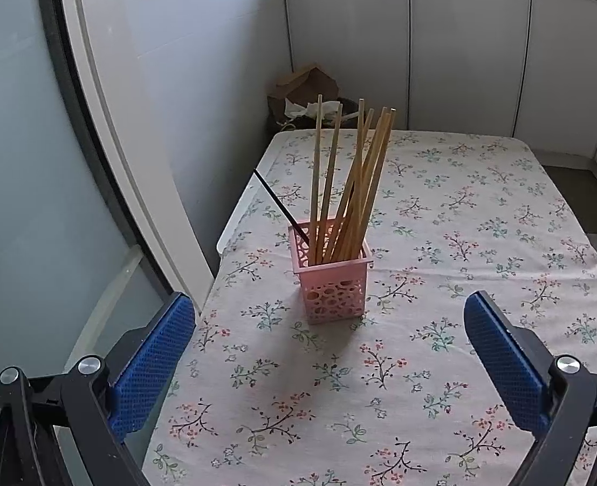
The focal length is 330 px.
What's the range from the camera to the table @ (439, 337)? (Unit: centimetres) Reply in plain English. That's 34.7 centimeters.
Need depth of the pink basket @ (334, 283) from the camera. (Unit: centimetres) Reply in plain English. Close to 34.0 centimeters.
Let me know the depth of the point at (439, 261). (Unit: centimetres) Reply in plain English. Maybe 42.7 centimeters.
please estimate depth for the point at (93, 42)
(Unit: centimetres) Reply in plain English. The camera is 20.0 centimeters from the point at (93, 42).
